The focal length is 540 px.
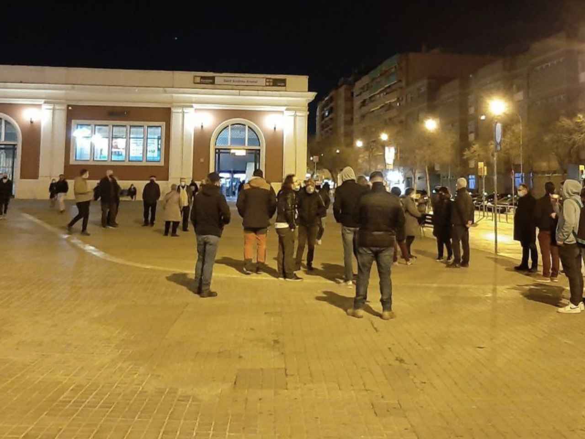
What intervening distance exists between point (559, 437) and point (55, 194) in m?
22.0

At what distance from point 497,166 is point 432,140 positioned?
8.07m

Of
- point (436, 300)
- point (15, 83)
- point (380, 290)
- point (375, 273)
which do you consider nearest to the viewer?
point (380, 290)

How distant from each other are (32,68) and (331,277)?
33.4 m

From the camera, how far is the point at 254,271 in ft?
35.1

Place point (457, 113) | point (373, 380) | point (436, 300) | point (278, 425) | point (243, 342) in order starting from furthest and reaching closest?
point (457, 113)
point (436, 300)
point (243, 342)
point (373, 380)
point (278, 425)

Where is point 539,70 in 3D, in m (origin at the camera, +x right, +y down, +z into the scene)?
(24.75, -14.89, 54.99)

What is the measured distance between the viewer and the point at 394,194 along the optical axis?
8.40m

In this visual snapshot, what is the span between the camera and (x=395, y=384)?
487cm

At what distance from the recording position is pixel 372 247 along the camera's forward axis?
277 inches

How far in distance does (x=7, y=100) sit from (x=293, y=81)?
19.2m

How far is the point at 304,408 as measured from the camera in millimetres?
4273

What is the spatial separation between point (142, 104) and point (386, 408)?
35364mm

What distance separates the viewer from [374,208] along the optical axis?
7045 mm

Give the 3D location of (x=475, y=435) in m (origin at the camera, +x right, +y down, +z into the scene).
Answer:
(1.30, 1.53, 3.89)

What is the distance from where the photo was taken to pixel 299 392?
4604 millimetres

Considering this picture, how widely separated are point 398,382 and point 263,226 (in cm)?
524

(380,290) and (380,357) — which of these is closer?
(380,357)

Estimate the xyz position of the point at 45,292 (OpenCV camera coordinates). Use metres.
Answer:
(-3.79, 1.12, 8.24)

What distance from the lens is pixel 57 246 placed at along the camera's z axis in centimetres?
1338

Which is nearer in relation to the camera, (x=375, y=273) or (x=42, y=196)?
(x=375, y=273)

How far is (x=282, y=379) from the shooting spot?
4909mm
